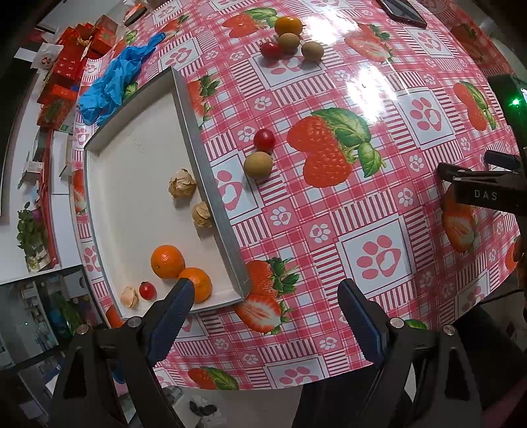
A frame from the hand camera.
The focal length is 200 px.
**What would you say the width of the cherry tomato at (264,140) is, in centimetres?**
2.0 centimetres.

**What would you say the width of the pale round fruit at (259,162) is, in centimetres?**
2.7 centimetres.

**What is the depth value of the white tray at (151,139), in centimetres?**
22.3 centimetres.

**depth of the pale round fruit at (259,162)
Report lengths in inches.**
7.0 inches.

